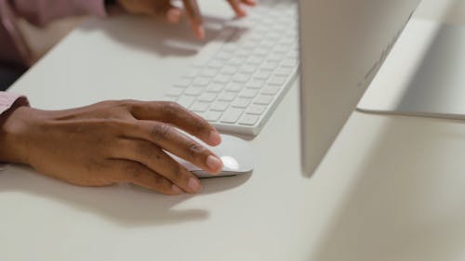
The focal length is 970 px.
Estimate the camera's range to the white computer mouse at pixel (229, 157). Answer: 964 millimeters.
